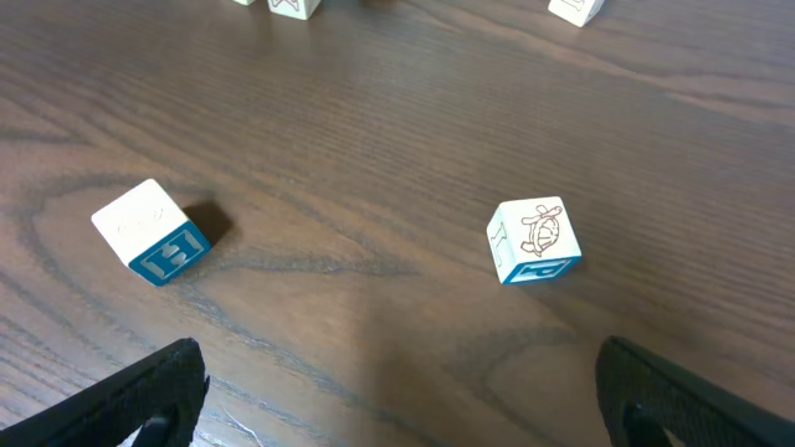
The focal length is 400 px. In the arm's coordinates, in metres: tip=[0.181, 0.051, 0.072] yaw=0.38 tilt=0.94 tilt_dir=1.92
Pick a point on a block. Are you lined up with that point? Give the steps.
Block: at (153, 236)
Where the gripper would land if lowered vertically: (385, 404)
Gap right in the picture ~ -0.098 m
Gap up in the picture ~ 0.060 m
Picture right, in the arm's axes = (cos(yaw), sin(yaw)) = (cos(0.38), sin(0.38)) = (0.929, 0.371)
Picture up, in the arm's axes = (-sin(yaw), cos(yaw)) = (-0.371, 0.929)
Move = gap right * picture right + gap up * picture up = -0.098 * (0.929, 0.371) + 0.060 * (-0.371, 0.929) = (-0.113, 0.019) m
Goal = tip + move = (0.181, 0.051) + (-0.113, 0.019) = (0.068, 0.070) m
Length of the move = sqrt((-0.113)**2 + 0.019**2) = 0.115 m
Lined up (within 0.02 m)? 0.115 >= 0.02, so no
